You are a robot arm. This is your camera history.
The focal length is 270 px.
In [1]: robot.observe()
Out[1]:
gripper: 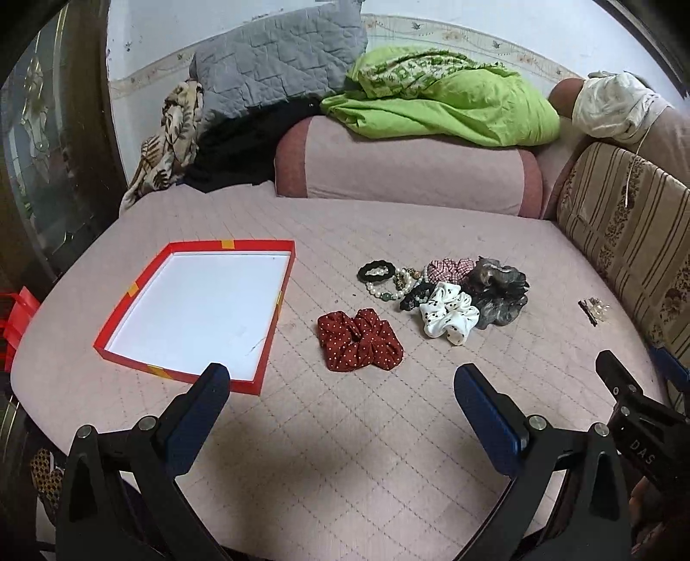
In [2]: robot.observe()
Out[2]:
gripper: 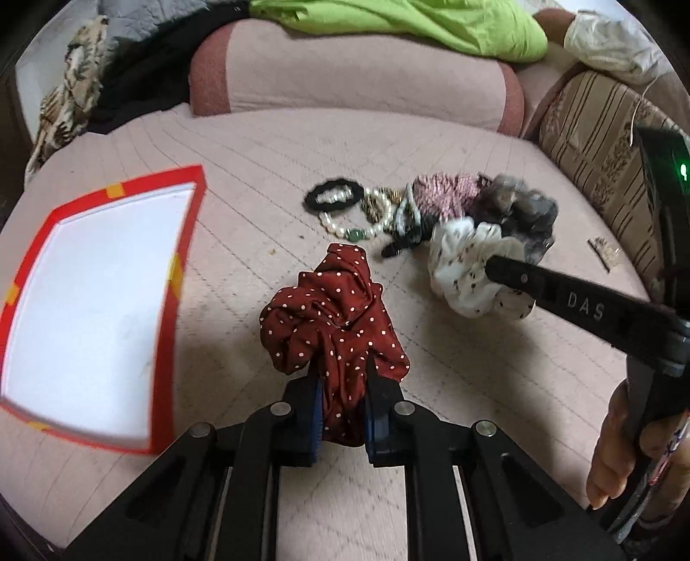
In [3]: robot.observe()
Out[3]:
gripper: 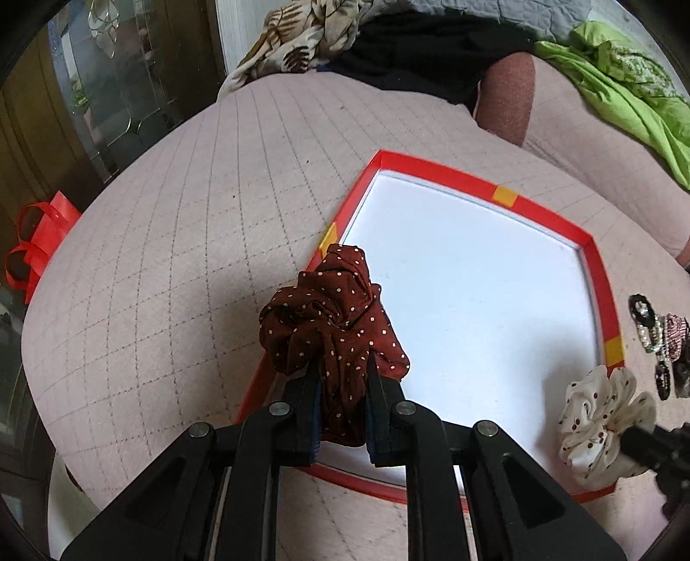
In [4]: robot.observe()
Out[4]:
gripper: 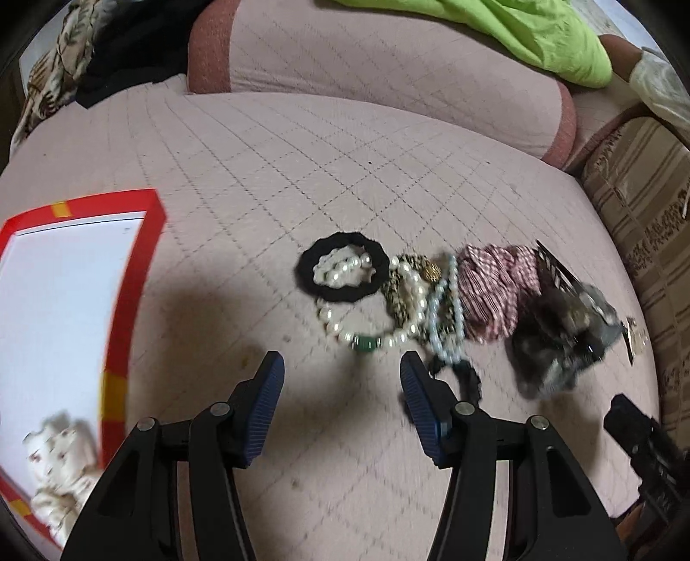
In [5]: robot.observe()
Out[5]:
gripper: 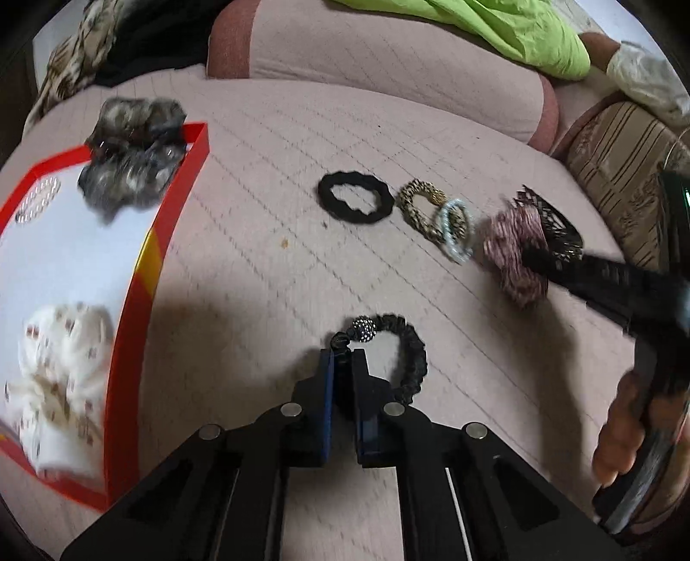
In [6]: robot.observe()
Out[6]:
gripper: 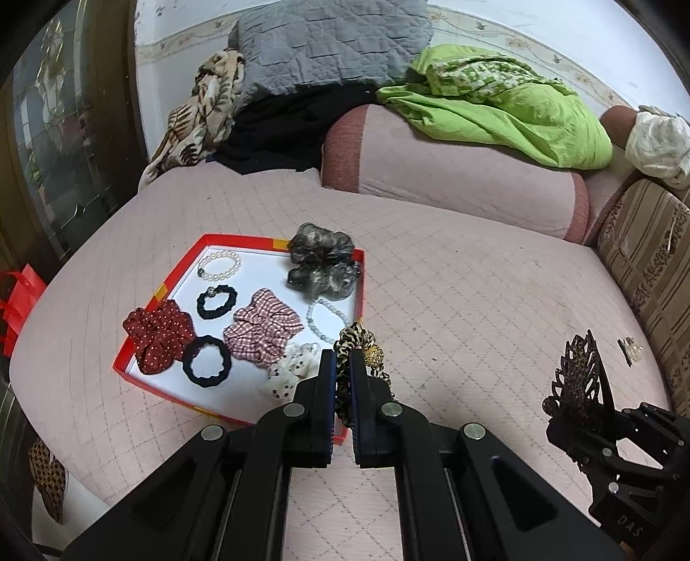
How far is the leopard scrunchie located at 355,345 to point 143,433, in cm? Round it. It's about 25 cm.
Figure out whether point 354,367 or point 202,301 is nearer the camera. It looks like point 354,367 is nearer.
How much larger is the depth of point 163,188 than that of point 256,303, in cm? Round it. Point 163,188 is 29 cm farther back.
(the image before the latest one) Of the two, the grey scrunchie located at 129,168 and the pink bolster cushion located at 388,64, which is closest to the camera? That would be the grey scrunchie.
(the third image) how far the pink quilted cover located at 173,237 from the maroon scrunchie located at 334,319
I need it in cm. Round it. roughly 19 cm
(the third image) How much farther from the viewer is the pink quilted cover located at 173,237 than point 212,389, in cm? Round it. 7 cm more distance.
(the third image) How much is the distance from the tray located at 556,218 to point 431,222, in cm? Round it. Around 15 cm.
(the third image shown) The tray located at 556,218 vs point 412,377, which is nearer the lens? The closer one is point 412,377.
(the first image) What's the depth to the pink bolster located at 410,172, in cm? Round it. I'd estimate 62 cm.
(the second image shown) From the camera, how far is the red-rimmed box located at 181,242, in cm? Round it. It's about 18 cm away.
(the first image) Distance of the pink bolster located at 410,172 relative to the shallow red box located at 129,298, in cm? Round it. Straight line: 67 cm.
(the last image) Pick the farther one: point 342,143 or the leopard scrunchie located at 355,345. Point 342,143 is the farther one.
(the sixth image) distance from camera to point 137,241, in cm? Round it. About 42 cm from the camera.
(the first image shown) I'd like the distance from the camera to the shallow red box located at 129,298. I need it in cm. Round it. The shallow red box located at 129,298 sits about 32 cm away.
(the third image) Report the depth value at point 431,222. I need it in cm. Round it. Point 431,222 sits about 22 cm away.
